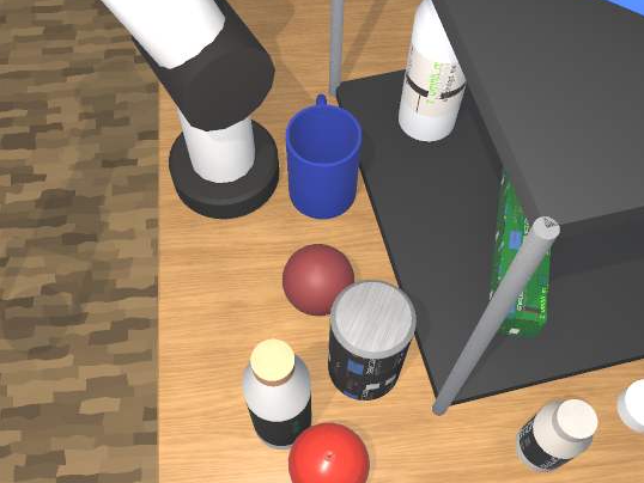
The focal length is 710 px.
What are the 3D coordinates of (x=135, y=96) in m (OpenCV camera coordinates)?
(-0.478, -0.372, 1.838)

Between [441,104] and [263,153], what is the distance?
18.0 cm

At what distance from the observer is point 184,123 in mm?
638

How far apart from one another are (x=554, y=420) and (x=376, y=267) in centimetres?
23.2

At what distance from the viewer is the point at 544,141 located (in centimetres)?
36.9

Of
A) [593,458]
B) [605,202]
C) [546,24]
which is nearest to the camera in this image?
[605,202]

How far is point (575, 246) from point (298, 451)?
0.337 m

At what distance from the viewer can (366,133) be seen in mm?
756

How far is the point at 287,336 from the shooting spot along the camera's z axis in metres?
0.662

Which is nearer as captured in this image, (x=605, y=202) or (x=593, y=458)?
(x=605, y=202)

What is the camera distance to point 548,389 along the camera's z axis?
0.640 metres

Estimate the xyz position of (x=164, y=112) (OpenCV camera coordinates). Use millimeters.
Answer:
(-173, -141, 787)

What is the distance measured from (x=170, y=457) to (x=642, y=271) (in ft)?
1.542

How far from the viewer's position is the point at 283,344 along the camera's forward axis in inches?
19.03

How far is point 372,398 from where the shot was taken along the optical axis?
24.62 inches

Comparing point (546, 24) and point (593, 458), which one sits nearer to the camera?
point (546, 24)

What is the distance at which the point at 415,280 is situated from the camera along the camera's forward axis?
67.4cm
